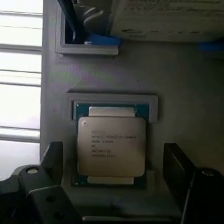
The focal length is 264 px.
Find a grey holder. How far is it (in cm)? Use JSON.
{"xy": [109, 98], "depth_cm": 16.5}
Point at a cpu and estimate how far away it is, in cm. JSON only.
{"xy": [112, 145], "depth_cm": 16.2}
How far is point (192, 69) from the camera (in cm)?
17.2
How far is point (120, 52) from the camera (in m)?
0.173
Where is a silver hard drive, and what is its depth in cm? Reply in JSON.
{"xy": [211, 1], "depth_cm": 7.6}
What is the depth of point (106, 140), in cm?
16.2
